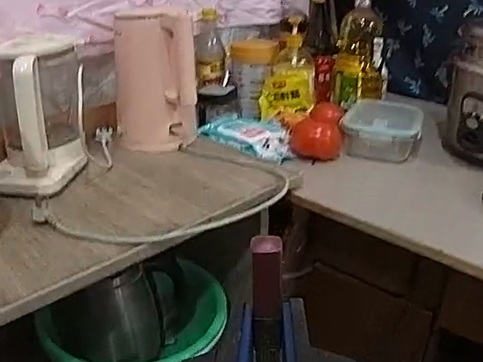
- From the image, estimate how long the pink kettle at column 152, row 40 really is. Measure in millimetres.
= 250
